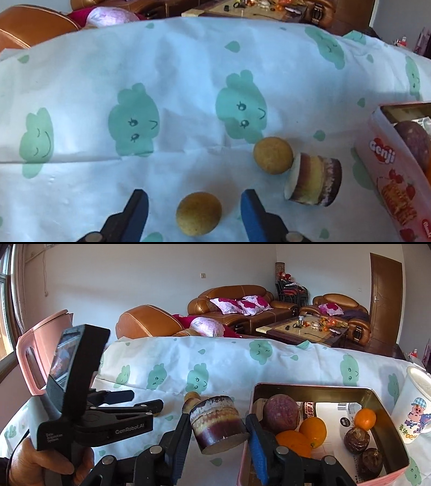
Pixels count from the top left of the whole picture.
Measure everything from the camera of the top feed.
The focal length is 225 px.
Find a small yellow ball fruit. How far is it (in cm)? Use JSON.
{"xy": [198, 213], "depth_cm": 11.9}
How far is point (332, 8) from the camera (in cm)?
228.1
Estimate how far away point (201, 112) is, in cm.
18.9
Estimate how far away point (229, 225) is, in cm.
13.2
